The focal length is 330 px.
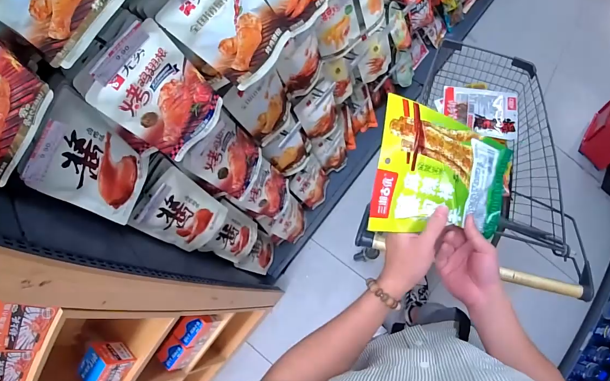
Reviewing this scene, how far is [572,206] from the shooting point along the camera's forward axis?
49.77 inches

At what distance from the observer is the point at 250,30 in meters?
0.57

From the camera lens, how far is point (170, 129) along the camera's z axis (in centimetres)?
58.4

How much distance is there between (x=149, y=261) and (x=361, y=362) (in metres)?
0.49

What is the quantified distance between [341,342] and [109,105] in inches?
19.85

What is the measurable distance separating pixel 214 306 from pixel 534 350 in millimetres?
800

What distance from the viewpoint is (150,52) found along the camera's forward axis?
484 mm

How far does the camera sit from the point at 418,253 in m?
0.40

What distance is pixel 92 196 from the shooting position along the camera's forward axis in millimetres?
535

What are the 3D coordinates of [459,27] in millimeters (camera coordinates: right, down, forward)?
(931, -1023, 1725)

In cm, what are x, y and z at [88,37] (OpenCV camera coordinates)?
(-31.3, -21.9, 36.5)

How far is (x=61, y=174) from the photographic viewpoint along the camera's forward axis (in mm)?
469

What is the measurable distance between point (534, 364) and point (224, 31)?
0.75 m

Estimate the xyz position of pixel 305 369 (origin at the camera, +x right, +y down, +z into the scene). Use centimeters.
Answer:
(-0.2, 23.0, 38.6)

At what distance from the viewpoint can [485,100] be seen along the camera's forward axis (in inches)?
44.29

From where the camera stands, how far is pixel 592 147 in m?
1.36
